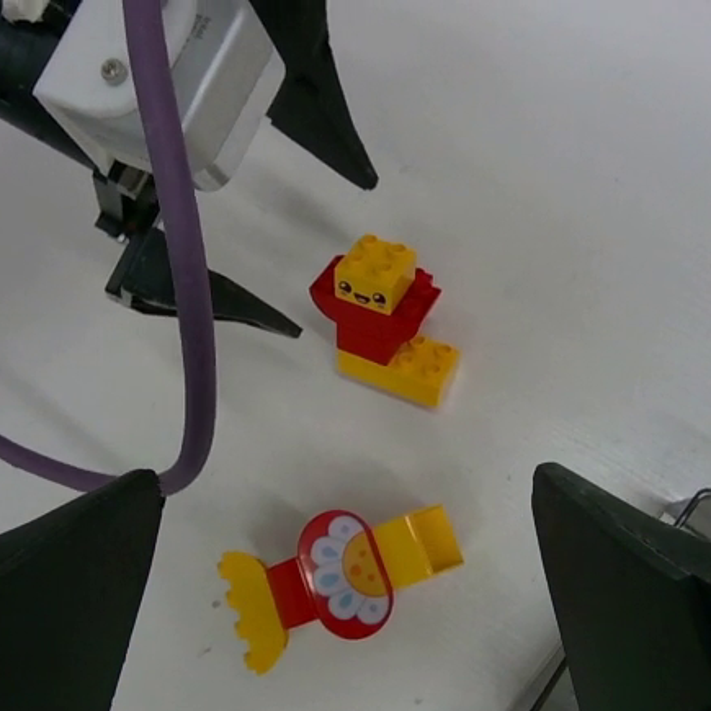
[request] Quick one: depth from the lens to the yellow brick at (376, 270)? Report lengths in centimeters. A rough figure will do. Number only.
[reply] 32
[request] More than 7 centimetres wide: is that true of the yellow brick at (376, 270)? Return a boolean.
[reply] False
